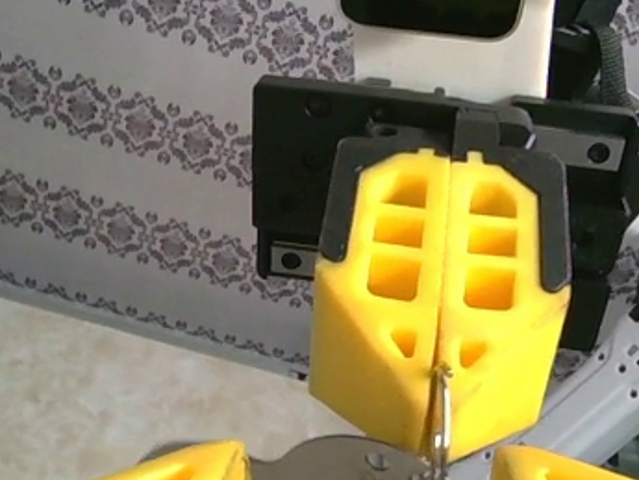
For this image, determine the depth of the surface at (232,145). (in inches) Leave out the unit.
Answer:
29.5
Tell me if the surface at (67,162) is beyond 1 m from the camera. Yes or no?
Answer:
no
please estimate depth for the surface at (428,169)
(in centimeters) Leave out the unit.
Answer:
16.1
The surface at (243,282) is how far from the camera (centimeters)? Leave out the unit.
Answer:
84.1
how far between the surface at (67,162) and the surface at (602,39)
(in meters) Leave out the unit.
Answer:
0.638
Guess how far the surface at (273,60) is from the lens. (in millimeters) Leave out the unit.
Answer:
700
